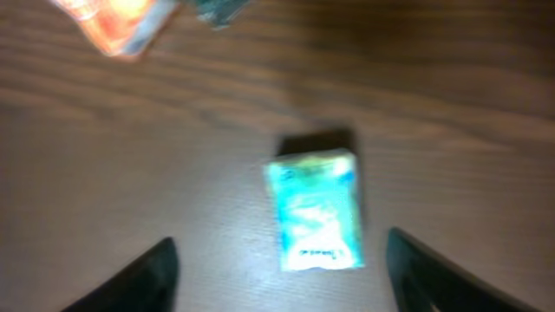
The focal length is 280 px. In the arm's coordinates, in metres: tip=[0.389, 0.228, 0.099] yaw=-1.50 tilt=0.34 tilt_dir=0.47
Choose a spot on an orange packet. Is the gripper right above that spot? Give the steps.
Orange packet: at (120, 24)
Going straight down, the gripper lands at: (292, 197)
Offset right in the image ~ -0.105 m
Offset up in the image ~ 0.104 m
Image right, in the arm's axes = (cos(yaw), sin(yaw)) = (cos(-1.50), sin(-1.50)) = (0.071, -0.997)
Image up, in the arm's axes = (-sin(yaw), cos(yaw)) = (0.997, 0.071)
Move = offset right * image right + offset up * image up = -0.105 * (0.071, -0.997) + 0.104 * (0.997, 0.071) = (0.096, 0.112) m
Goal = tip + move = (0.389, 0.228) + (0.096, 0.112) = (0.485, 0.340) m
Distance to move = sqrt(0.096**2 + 0.112**2) = 0.148 m
Lined up (within 0.02 m)? 0.148 >= 0.02, so no
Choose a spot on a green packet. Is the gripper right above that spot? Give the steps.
Green packet: at (310, 178)
Going straight down, the gripper lands at: (292, 197)
Offset right in the image ~ 0.011 m
Offset up in the image ~ 0.012 m
Image right, in the arm's axes = (cos(yaw), sin(yaw)) = (cos(-1.50), sin(-1.50)) = (0.071, -0.997)
Image up, in the arm's axes = (-sin(yaw), cos(yaw)) = (0.997, 0.071)
Move = offset right * image right + offset up * image up = 0.011 * (0.071, -0.997) + 0.012 * (0.997, 0.071) = (0.013, -0.010) m
Goal = tip + move = (0.389, 0.228) + (0.013, -0.010) = (0.402, 0.218) m
Distance to move = sqrt(0.013**2 + (-0.010)**2) = 0.016 m
Lined up (within 0.02 m)? 0.016 < 0.02, so yes
